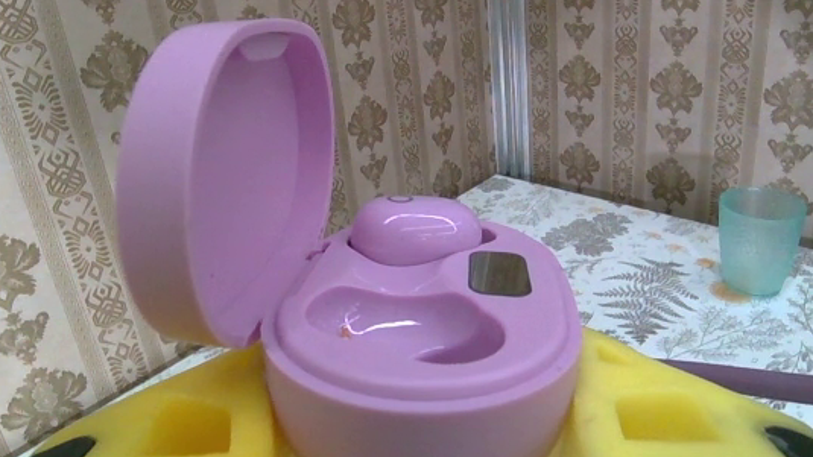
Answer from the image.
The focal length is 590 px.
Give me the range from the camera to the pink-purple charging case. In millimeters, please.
~57 mm
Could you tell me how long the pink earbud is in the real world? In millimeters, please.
~20 mm
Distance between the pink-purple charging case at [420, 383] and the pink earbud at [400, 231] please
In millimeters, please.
~34 mm
